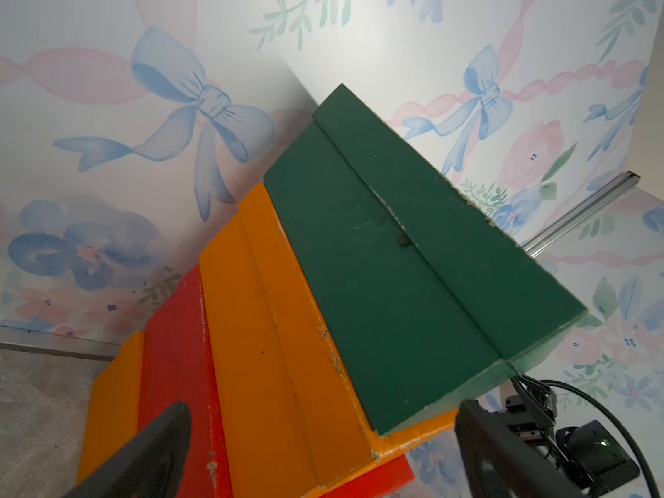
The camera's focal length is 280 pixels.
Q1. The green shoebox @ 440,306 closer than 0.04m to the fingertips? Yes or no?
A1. no

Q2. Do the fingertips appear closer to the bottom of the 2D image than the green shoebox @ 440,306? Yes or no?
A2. yes

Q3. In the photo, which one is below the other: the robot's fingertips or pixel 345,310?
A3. the robot's fingertips

